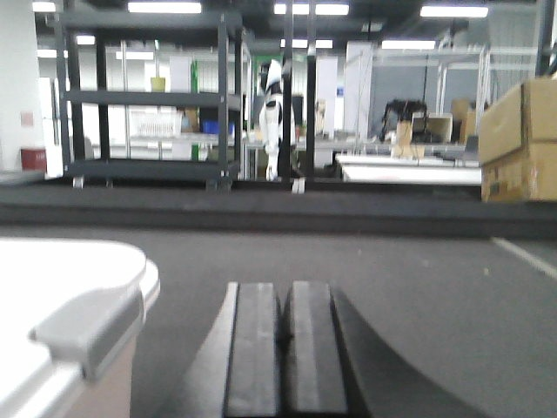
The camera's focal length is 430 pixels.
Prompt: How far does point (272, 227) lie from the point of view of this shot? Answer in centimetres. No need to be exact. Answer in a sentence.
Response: Point (272, 227) has a depth from the camera of 97 centimetres.

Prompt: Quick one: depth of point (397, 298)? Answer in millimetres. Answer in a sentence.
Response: From the lens, point (397, 298) is about 621 millimetres away.

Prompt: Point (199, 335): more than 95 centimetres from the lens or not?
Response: no

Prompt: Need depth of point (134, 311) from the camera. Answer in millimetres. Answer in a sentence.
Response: Point (134, 311) sits 248 millimetres from the camera.

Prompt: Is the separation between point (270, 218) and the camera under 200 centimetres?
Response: yes

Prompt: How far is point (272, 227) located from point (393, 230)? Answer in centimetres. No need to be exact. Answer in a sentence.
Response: The real-world distance between point (272, 227) and point (393, 230) is approximately 27 centimetres.

